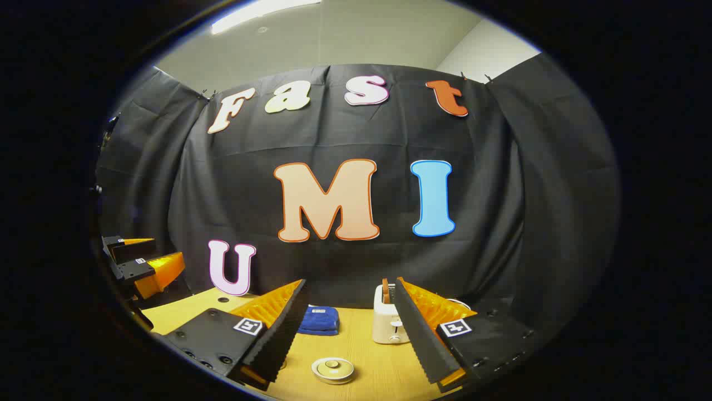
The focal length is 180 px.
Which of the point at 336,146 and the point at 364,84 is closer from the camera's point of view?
the point at 336,146

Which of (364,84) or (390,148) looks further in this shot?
(364,84)

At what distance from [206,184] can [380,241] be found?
0.816 metres

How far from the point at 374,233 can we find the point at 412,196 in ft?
0.679

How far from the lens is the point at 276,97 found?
668 millimetres

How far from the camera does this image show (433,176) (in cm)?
62.2

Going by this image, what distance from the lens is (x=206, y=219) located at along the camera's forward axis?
0.592 m

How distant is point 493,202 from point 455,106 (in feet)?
1.844

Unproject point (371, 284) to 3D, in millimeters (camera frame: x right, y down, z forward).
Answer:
(58, 344, 626)

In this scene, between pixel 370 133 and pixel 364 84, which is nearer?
pixel 370 133

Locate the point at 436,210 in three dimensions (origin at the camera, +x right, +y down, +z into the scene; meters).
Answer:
(0.295, 0.021, 0.610)

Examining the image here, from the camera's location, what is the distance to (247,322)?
0.061 meters

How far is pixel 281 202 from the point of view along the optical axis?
2.086 feet

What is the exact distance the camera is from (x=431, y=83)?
2.282ft

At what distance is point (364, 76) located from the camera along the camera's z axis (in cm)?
73.9

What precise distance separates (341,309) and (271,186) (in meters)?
0.626

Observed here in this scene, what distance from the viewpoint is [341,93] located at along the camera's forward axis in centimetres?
71.6
